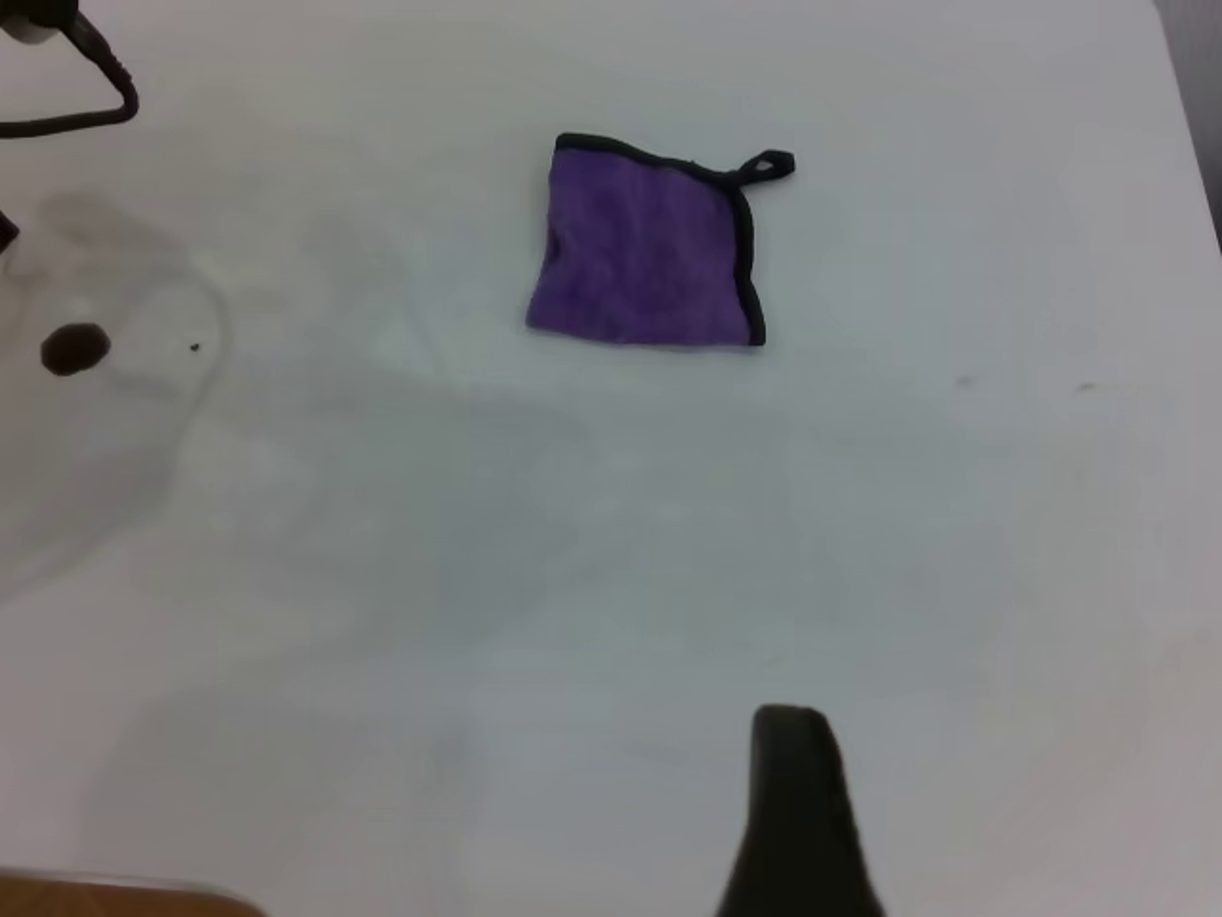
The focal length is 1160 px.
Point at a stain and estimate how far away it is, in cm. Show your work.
Location: (77, 350)
Opposite edges: (41, 349), (109, 349)
Size in the image = 109 - 41 = 68 px
Actual size ≈ 3.2 cm
Distance = focal length × actual size / size in the image = 1160 × 3.2 / 68 = 54.6 cm
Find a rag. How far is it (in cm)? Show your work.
Location: (644, 247)
Opposite edges: (546, 224), (754, 256)
Size in the image = √((754 - 546)² + (256 - 224)²) = 210 px
Actual size ≈ 10.6 cm
Distance = focal length × actual size / size in the image = 1160 × 10.6 / 210 = 58.6 cm
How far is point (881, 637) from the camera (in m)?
0.499
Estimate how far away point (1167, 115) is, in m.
0.659
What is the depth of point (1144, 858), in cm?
45.8
